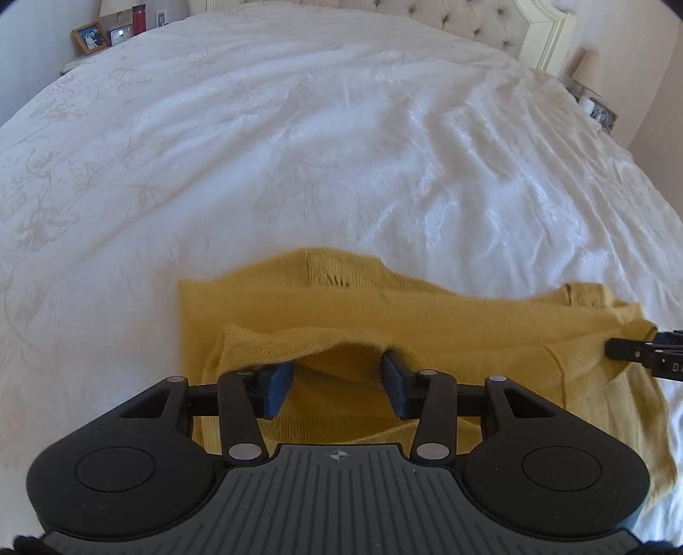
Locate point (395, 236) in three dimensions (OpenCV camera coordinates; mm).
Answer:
(44, -38, 242)

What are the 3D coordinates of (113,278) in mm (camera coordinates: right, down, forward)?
(-154, -4, 178)

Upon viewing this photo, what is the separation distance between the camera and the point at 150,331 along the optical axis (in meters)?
0.166

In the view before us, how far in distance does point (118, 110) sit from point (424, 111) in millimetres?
451

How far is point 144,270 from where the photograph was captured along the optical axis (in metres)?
0.187

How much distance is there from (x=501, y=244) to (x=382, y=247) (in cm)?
12.0

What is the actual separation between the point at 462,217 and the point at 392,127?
0.172 m

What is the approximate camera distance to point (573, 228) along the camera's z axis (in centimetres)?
31.2

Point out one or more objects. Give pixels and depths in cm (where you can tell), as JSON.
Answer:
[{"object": "red bottle", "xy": [139, 16]}, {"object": "mustard-yellow knit garment", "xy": [427, 316], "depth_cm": 19.9}, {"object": "white bedspread", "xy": [298, 149], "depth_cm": 29.1}, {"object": "tufted headboard", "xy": [469, 21]}, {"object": "lamp", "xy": [591, 71]}]

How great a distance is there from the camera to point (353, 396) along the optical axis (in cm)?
15.1

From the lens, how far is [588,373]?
191mm

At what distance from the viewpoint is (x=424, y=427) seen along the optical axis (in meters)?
0.070

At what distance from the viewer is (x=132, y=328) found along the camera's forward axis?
0.164 metres

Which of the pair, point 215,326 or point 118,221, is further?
point 118,221

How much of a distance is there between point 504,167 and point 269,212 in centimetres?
30.7

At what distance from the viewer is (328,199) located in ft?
0.830

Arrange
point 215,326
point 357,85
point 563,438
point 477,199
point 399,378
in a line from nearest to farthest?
point 563,438 → point 399,378 → point 215,326 → point 477,199 → point 357,85

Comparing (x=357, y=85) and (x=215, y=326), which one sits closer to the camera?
(x=215, y=326)
